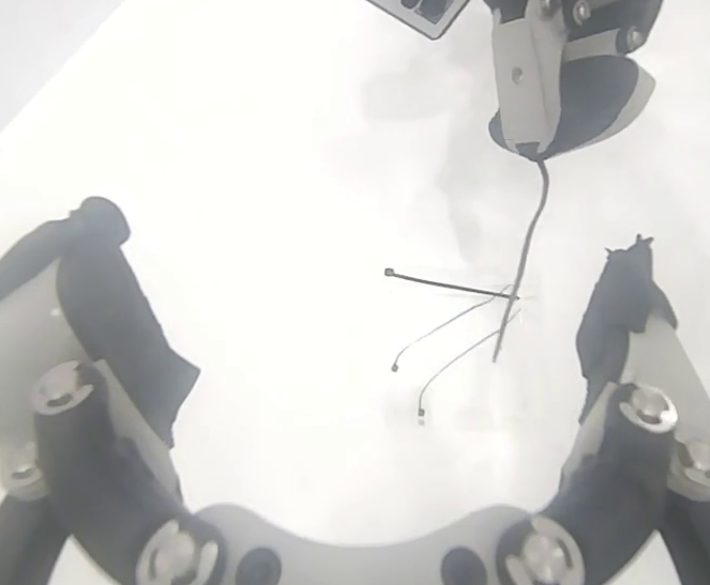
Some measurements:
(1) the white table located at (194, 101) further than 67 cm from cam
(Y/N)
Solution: N.
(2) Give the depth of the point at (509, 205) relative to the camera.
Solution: 32.8 cm.
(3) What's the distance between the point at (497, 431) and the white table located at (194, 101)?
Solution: 32.6 cm.
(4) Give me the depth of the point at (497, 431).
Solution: 31.0 cm.
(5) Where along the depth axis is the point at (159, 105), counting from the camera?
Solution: 36.8 cm.
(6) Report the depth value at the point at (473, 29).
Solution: 34.8 cm.
